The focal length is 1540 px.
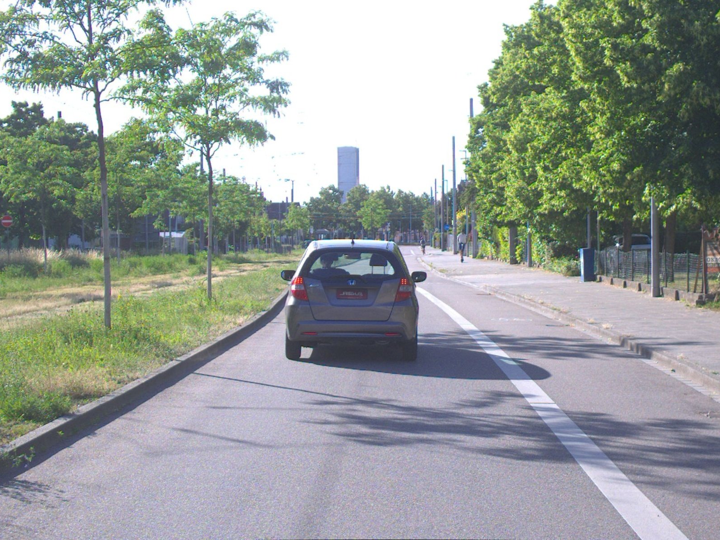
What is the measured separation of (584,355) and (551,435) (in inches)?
327

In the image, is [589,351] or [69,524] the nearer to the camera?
[69,524]

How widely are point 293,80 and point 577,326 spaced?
23.2 ft

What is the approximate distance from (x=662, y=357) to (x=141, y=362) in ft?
23.9

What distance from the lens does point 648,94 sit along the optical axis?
97.9ft

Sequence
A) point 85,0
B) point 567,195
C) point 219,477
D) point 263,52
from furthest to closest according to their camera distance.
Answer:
1. point 567,195
2. point 263,52
3. point 85,0
4. point 219,477

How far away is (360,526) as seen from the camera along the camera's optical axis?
27.9 ft

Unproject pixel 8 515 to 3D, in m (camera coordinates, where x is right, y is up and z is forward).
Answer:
(-1.96, -1.36, 8.63)

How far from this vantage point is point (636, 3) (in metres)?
29.4

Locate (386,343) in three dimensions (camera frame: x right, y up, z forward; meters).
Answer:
(0.32, -0.87, 18.33)

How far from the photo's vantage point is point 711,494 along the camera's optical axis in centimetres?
976

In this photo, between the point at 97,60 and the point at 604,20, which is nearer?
the point at 97,60

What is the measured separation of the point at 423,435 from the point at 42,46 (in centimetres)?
835

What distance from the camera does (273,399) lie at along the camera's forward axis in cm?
1491

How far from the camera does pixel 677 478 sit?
10.4 metres

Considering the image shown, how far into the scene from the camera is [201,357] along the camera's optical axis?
18417 millimetres

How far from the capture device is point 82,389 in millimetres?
13588

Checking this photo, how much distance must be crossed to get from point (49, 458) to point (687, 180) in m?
21.2

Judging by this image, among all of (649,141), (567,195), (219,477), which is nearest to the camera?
(219,477)

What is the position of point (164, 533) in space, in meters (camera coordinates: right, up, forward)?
(-1.04, -1.38, 8.18)

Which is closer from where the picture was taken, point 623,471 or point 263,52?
point 623,471

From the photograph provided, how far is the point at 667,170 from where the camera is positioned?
98.6ft

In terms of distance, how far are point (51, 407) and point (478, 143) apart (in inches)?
2365
